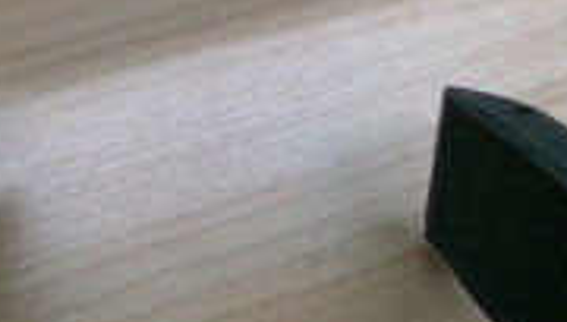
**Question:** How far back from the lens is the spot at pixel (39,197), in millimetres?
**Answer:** Approx. 105 millimetres.

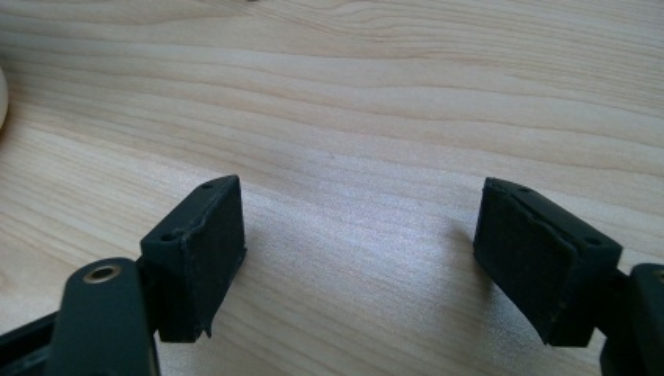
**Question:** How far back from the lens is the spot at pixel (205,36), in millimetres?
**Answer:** Approx. 149 millimetres.

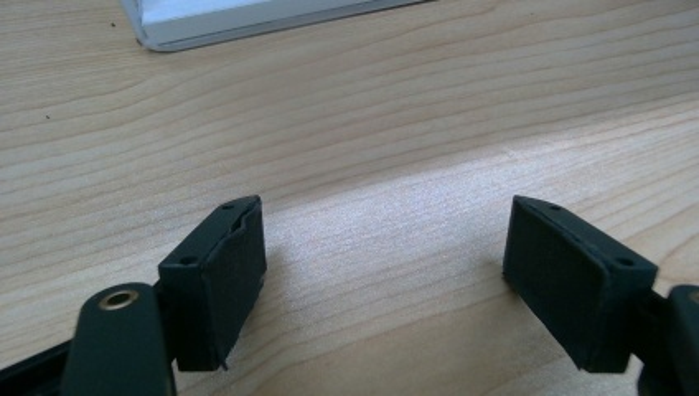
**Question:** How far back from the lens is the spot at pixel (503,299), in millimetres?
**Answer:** Approx. 101 millimetres.

